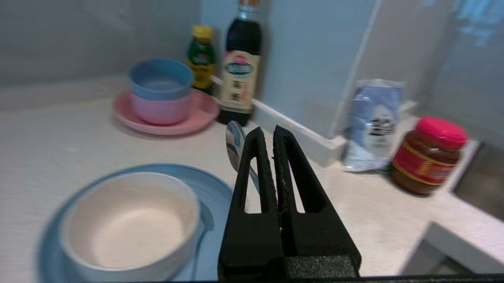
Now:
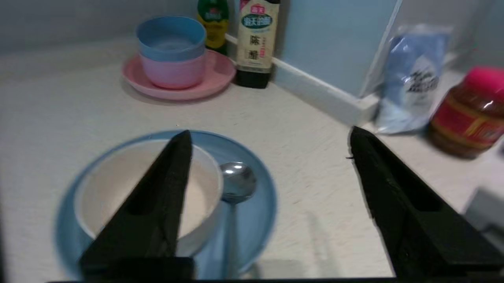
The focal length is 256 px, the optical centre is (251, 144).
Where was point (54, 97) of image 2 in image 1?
[45, 128]
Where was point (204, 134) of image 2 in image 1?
[185, 168]
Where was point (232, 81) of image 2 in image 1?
[215, 119]
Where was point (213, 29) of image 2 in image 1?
[200, 72]
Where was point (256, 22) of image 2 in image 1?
[238, 70]
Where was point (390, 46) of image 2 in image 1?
[353, 95]
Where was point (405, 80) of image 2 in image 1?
[367, 125]
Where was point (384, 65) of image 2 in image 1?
[349, 111]
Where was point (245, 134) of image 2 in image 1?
[225, 168]
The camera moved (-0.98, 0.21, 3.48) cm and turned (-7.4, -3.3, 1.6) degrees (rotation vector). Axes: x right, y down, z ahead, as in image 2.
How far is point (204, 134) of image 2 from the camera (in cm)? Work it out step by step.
In image 1: (185, 168)
Lens distortion: small
Corrected for the turn = (185, 168) rotated by (7.4, 3.3, -1.6) degrees = (201, 136)
Shift in x = 201 − 204 = -3 px, too small to triangulate
Depth ≈ 32.2 cm
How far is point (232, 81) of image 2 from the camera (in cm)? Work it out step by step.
In image 1: (215, 119)
Lens distortion: small
Corrected for the turn = (215, 119) rotated by (7.4, 3.3, -1.6) degrees = (228, 86)
Shift in y = 86 − 81 = 5 px, too small to triangulate
Depth ≈ 49.4 cm
